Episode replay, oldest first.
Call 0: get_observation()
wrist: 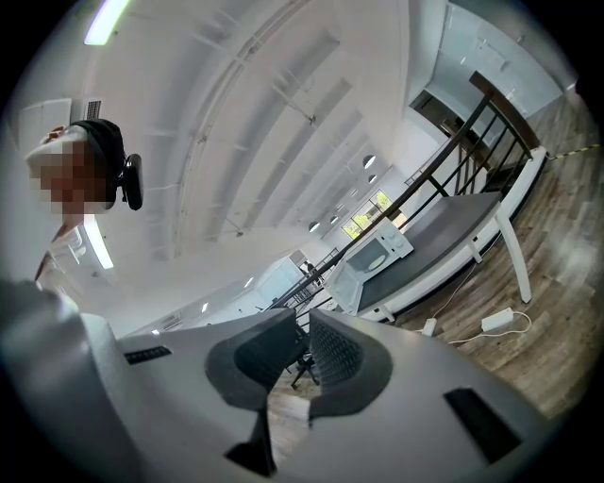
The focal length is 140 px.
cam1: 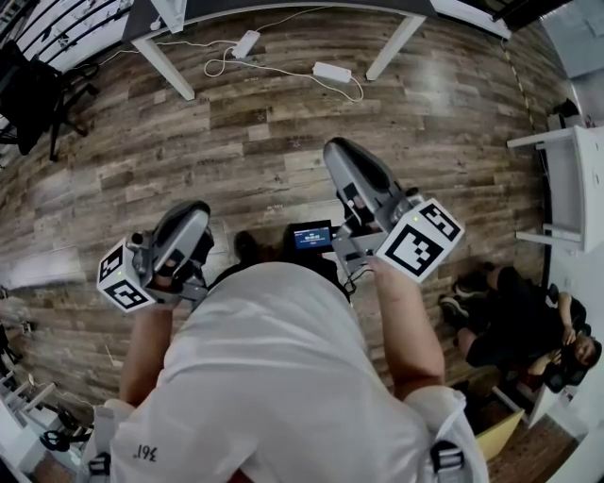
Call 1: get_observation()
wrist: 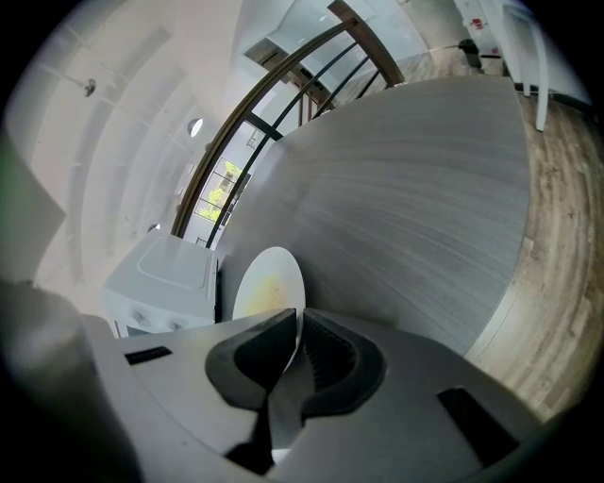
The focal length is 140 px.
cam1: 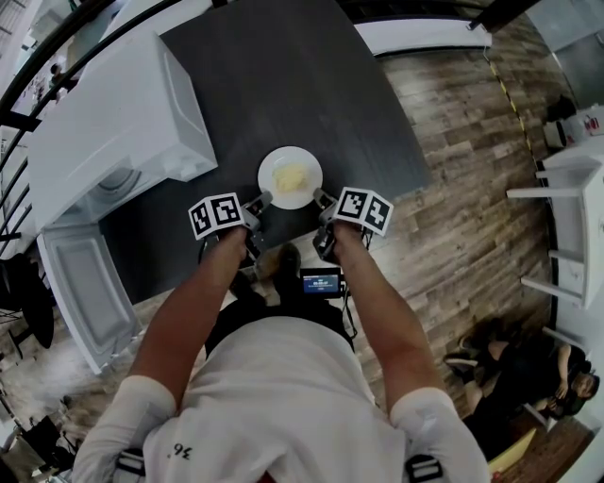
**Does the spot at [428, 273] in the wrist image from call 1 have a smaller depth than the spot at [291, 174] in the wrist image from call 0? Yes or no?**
yes

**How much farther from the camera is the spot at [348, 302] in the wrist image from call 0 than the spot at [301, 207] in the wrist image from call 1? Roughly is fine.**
0.6m

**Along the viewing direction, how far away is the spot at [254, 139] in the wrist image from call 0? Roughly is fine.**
~2.7m

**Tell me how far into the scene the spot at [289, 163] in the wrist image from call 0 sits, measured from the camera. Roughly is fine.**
~4.0m

